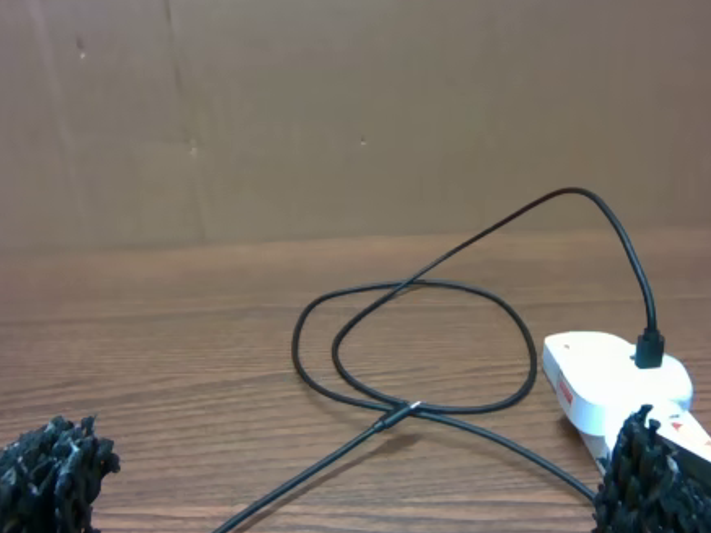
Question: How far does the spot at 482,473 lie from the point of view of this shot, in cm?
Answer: The camera is 31.3 centimetres from the spot at 482,473.

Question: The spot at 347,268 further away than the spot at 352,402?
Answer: Yep

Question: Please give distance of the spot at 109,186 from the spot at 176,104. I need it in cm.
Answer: Looks like 12.9 centimetres.

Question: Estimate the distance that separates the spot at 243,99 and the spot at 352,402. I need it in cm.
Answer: About 36.4 centimetres, straight-line.

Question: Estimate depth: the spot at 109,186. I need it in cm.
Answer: Its depth is about 61.4 centimetres.

